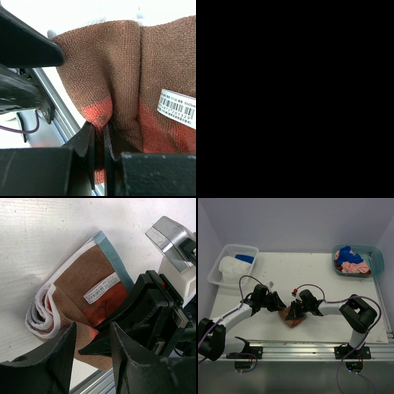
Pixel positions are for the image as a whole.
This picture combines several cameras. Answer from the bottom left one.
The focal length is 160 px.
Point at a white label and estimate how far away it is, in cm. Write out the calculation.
Pixel: (101, 288)
Opposite edges: (86, 300), (117, 275)
Span in pixels = sqrt((117 - 86)^2 + (300 - 275)^2) = 40 px
Physical span ≈ 5.9 cm
Depth = focal length * physical span / span in pixels = 160 * 5.9 / 40 = 23.6 cm
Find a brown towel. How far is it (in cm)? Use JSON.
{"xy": [88, 276], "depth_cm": 21.6}
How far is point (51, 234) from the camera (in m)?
0.17
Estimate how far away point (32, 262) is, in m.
0.17
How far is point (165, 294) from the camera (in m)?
0.15
